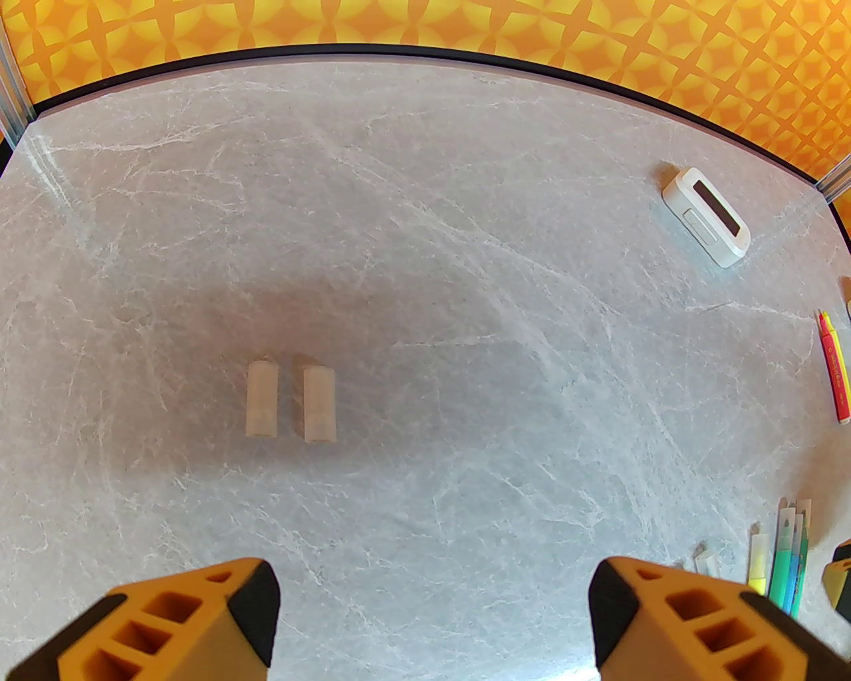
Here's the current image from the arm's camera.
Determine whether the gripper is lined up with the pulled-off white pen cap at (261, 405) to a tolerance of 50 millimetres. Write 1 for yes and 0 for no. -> 0
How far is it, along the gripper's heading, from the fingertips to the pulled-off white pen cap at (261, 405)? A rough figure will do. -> Approx. 5 inches.
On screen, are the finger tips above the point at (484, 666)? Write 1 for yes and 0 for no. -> 1.
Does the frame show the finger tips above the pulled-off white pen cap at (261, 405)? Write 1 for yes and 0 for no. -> 0.
